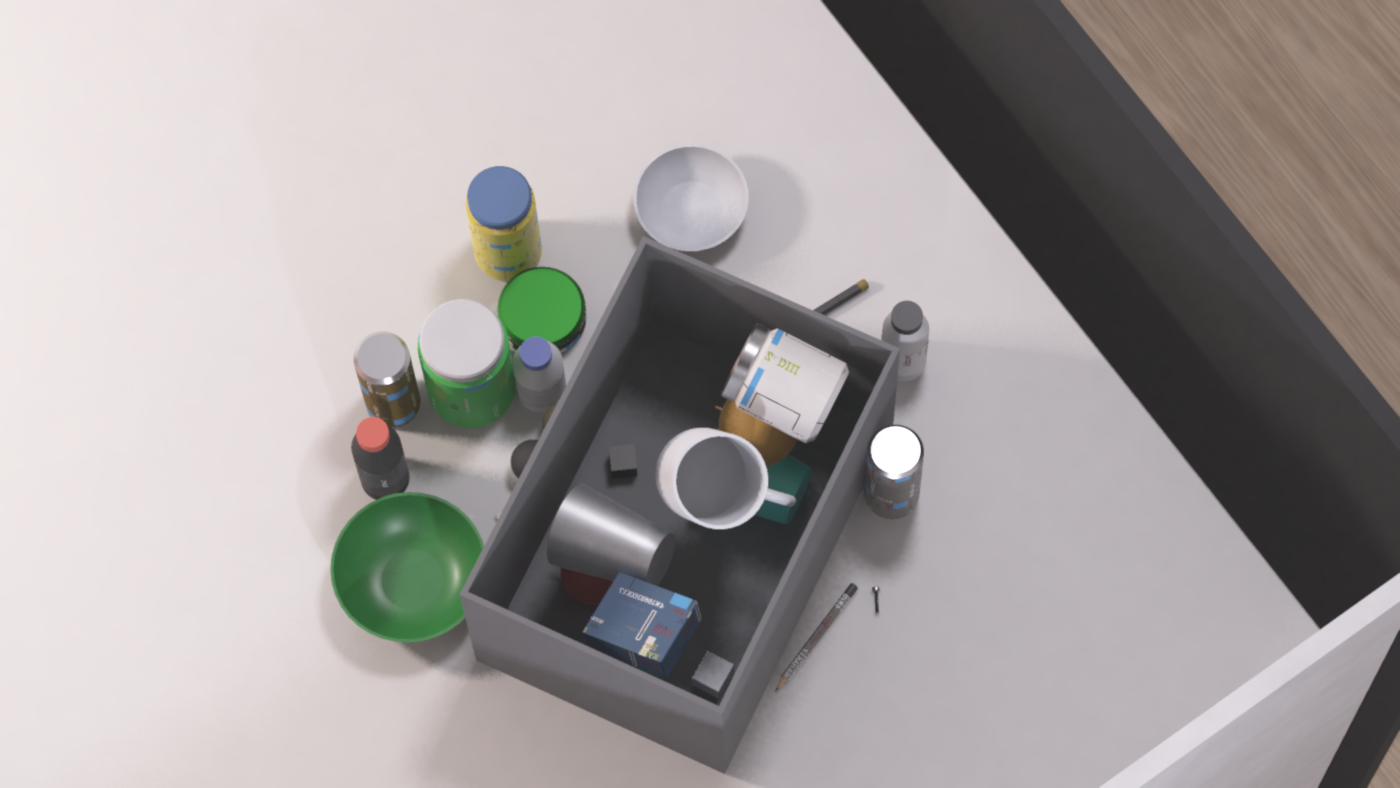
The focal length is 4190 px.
What distance is the jar at [503, 222] from the camera at?
A) 13 feet B) 28 feet C) 134 feet D) 61 feet
A)
What is the distance between the camera and the cup at [607, 539]?
A) 13 feet B) 8 feet C) 5 feet
A)
Taking depth into account, what's the distance between the bowl at [405, 566] and pixel [530, 244]? (in feet) Roughly is fine.
1 foot.
What's the depth to pixel [859, 414]?
A) 13 feet B) 22 feet C) 36 feet
A)
Need depth of the bowl at [405, 566] from the camera.
A) 25 feet B) 49 feet C) 13 feet D) 7 feet
C)
How far is it from the jar at [503, 222] over to the cup at [607, 539]?
A) 1 foot B) 2 feet
A)
What depth would a depth sensor at the camera report for pixel [1209, 747]?
A) 5 feet B) 2 feet C) 12 feet
C)
What's the range from the camera to pixel [1302, 729]?
A) 9 feet B) 13 feet C) 19 feet D) 27 feet
B)
